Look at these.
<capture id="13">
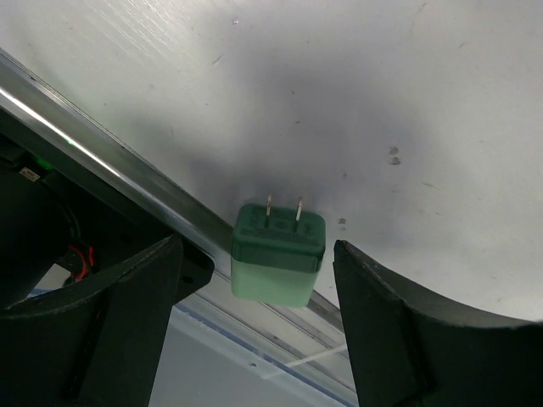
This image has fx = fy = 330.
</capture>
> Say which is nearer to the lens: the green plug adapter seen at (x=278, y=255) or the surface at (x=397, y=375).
The surface at (x=397, y=375).
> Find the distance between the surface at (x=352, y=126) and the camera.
5.2 inches.
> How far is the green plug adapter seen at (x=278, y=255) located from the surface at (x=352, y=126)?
2.4 inches.
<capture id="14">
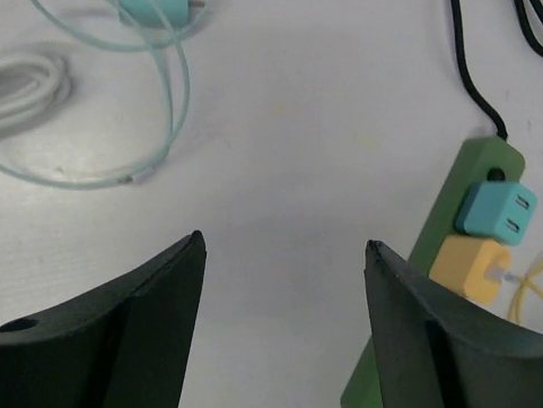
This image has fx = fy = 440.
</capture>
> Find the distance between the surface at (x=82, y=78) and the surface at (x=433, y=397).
11.3 inches.
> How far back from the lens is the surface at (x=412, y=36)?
13.8 inches.
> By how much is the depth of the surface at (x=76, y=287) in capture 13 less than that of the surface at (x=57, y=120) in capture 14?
7.8 inches.
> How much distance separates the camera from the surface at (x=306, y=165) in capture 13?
5.7 inches.
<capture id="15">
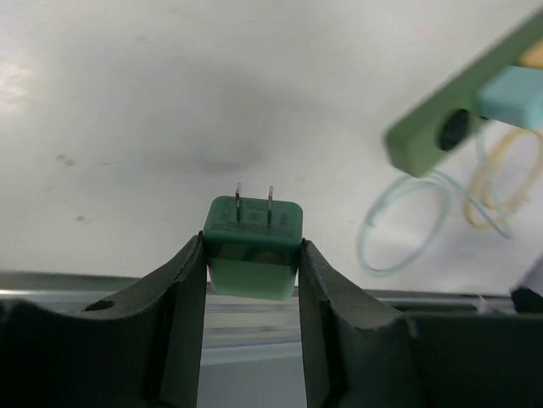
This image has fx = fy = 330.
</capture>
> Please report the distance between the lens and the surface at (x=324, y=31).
8.8 inches.
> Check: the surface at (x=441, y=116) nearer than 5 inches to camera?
No.
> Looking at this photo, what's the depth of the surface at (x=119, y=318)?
2.5 inches.
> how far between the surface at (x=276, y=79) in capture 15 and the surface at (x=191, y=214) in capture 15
4.5 inches.
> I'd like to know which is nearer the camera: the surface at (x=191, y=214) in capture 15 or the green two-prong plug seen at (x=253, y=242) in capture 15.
The green two-prong plug seen at (x=253, y=242) in capture 15.
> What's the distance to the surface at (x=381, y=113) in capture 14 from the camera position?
13.6 inches.
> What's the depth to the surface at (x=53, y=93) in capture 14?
10.7 inches.
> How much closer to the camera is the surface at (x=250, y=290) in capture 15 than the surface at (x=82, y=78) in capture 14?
5.2 inches.
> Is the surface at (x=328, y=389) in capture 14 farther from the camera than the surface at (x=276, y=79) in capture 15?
Yes.
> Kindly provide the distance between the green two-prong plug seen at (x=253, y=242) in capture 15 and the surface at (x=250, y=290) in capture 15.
1.2 inches.
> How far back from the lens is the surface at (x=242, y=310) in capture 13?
8.5 inches.
